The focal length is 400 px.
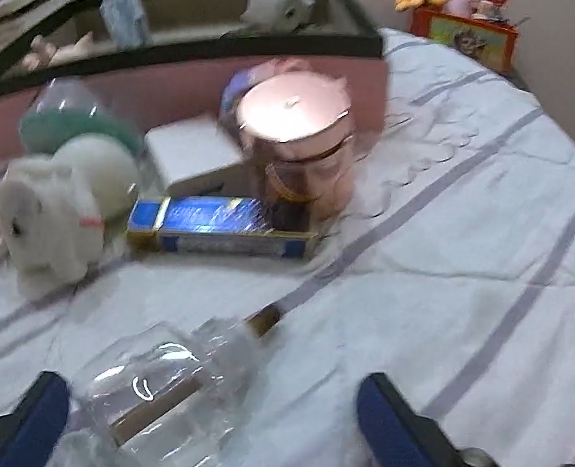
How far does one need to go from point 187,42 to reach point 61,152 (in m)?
0.09

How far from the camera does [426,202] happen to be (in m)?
0.18

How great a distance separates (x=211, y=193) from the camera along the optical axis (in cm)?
17.6

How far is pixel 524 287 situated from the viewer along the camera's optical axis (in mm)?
149

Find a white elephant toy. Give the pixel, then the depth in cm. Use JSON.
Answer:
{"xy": [51, 223], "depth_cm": 13.1}

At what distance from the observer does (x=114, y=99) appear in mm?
201

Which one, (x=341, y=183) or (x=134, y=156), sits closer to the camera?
(x=341, y=183)

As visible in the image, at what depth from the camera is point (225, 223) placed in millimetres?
158

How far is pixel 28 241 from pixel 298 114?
12.0 cm

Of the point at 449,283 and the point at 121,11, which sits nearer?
the point at 449,283

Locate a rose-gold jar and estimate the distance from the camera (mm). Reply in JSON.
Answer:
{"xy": [300, 145], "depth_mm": 143}

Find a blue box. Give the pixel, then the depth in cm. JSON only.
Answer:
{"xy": [219, 229], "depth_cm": 15.5}

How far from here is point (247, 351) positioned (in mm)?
123

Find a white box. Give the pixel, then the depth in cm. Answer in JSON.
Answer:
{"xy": [193, 152], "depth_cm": 18.1}

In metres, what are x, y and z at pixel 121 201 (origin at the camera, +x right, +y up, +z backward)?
(-0.072, 0.015, -0.164)

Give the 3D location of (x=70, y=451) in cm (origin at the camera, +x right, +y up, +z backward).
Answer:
(-6.8, -7.0, -10.0)

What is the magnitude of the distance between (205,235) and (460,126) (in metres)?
0.18

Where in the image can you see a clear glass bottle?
(174, 404)

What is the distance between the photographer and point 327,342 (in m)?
0.13

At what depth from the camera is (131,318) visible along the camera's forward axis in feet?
0.45

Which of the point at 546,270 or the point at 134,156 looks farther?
the point at 134,156

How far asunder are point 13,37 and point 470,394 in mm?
1291
